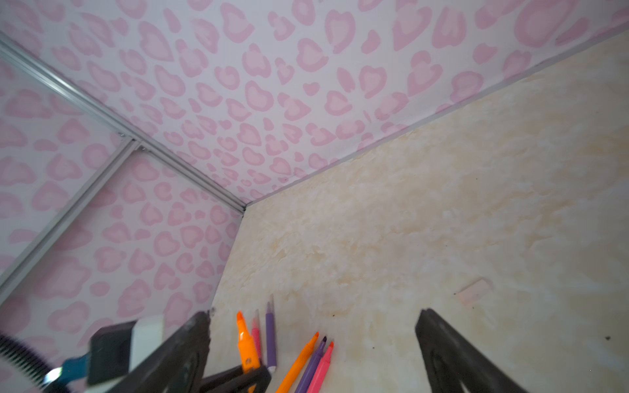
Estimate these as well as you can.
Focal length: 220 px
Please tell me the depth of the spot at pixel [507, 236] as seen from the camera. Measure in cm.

28.0 cm

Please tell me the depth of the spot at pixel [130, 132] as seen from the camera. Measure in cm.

65.0 cm

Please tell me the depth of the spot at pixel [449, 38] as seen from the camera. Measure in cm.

38.6 cm

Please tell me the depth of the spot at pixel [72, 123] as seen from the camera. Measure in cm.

57.9 cm

